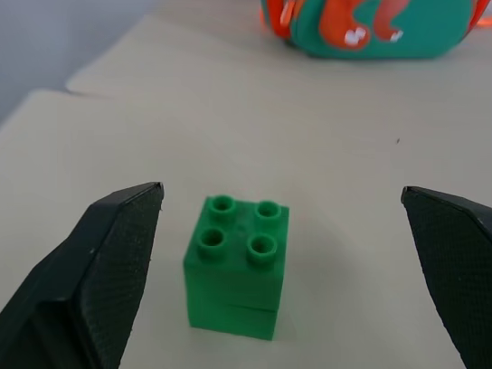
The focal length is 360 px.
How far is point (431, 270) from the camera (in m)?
0.08
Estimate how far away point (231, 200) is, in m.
0.12
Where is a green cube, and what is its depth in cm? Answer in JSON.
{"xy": [237, 267], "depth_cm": 10.9}
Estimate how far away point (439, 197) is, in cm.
8.7
